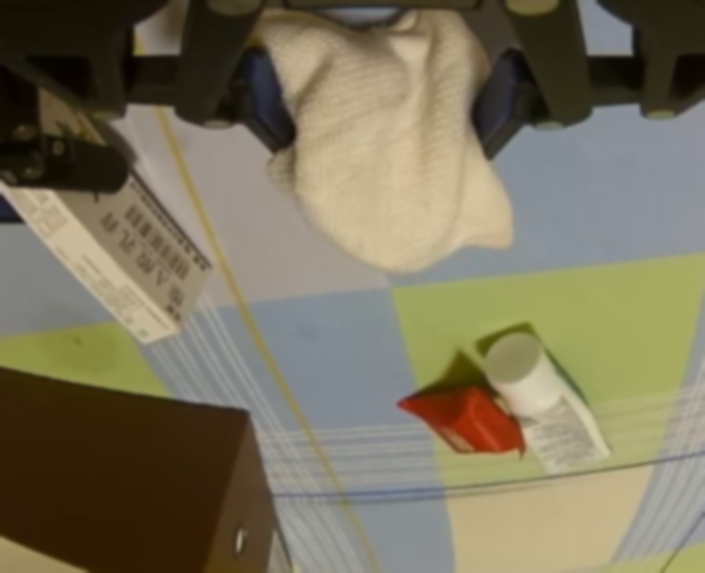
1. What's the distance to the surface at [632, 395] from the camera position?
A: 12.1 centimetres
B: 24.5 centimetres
B
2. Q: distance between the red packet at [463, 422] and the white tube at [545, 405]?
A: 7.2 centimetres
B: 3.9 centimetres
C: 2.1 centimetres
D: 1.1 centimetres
B
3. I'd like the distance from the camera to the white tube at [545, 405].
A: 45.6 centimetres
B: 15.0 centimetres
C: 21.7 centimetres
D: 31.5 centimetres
C
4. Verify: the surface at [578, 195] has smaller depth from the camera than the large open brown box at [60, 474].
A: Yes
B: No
A
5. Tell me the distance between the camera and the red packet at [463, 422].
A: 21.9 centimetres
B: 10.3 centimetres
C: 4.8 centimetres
A
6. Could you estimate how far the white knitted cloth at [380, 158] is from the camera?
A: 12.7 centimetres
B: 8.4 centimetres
A
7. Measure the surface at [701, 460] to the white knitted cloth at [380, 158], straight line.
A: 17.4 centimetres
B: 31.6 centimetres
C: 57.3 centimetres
B
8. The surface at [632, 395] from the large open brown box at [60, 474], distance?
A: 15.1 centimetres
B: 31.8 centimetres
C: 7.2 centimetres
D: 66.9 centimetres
B
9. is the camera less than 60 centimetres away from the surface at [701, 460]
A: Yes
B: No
A
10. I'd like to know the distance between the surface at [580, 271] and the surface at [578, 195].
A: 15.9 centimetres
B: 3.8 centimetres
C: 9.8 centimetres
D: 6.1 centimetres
B
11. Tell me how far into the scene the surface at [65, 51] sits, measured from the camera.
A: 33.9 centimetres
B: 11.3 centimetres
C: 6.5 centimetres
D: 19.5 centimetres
C
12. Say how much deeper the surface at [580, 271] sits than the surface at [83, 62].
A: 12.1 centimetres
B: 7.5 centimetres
A
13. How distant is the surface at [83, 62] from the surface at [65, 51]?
1.9 centimetres.
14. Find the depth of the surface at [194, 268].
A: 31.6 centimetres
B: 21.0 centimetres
B
